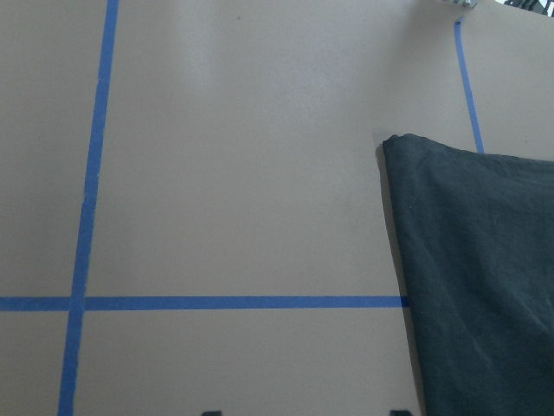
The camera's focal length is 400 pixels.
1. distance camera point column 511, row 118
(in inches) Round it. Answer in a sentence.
The distance between the lens and point column 511, row 118 is 19in.
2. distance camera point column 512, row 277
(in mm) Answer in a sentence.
In this image, the depth of point column 512, row 277 is roughly 399mm.
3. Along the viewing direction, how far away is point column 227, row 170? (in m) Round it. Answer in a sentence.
Along the camera's viewing axis, point column 227, row 170 is 0.36m out.
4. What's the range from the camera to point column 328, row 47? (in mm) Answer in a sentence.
Point column 328, row 47 has a depth from the camera of 436mm.
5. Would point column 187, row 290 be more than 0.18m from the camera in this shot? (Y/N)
Y
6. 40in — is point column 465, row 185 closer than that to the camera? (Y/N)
Y
